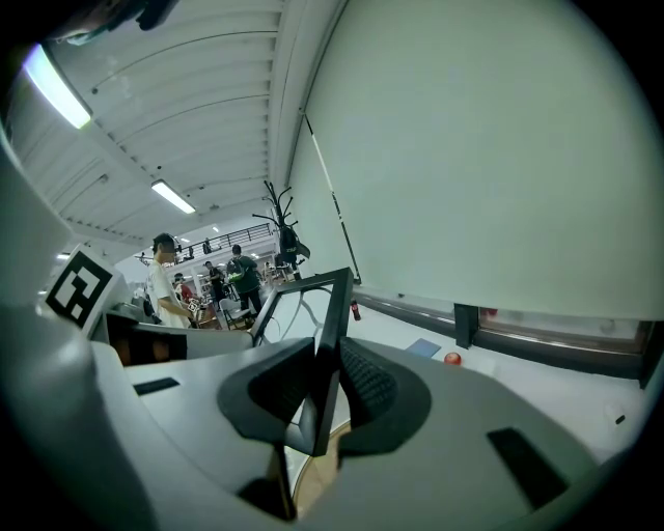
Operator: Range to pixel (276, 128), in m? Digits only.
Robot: 1.495
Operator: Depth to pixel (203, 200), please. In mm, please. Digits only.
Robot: 2586
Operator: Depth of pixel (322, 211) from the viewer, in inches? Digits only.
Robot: 65.0
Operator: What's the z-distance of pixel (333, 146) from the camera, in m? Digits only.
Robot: 1.047
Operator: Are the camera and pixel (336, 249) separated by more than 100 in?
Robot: No
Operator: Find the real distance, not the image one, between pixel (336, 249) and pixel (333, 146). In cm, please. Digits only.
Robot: 94.3
